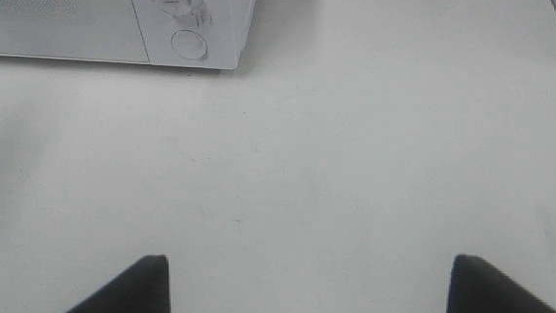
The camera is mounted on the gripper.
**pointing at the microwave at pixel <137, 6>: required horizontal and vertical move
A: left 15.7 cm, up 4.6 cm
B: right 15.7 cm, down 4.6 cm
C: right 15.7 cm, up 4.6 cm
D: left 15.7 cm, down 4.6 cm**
A

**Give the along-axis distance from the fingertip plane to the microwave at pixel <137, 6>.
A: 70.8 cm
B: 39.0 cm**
B

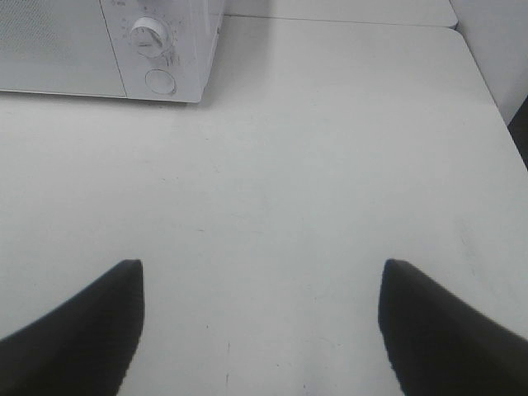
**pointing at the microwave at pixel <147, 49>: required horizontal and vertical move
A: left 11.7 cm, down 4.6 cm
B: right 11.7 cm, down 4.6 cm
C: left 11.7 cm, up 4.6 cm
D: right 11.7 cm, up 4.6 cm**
C

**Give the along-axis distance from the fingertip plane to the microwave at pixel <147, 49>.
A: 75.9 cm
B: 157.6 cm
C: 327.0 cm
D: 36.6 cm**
D

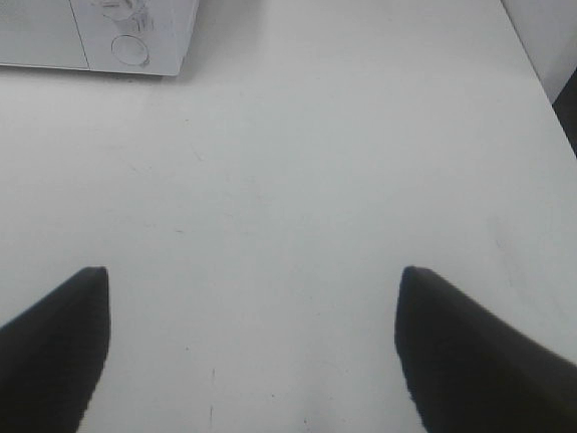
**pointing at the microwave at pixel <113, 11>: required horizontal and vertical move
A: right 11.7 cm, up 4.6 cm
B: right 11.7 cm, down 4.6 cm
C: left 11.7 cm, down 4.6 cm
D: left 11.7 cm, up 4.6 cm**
D

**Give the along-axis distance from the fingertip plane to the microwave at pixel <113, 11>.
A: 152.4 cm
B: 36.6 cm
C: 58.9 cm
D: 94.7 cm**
B

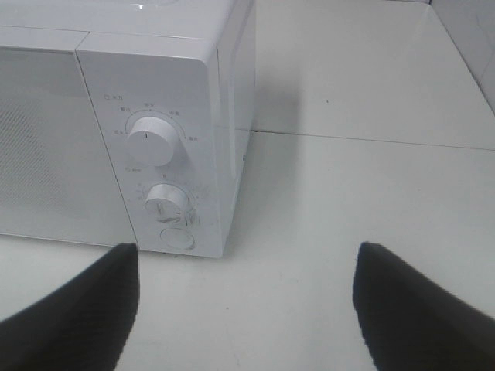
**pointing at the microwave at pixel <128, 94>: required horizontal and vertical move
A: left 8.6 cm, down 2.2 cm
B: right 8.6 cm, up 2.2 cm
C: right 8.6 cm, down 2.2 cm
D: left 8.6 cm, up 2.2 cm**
D

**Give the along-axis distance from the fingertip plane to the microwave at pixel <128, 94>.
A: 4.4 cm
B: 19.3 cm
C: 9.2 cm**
B

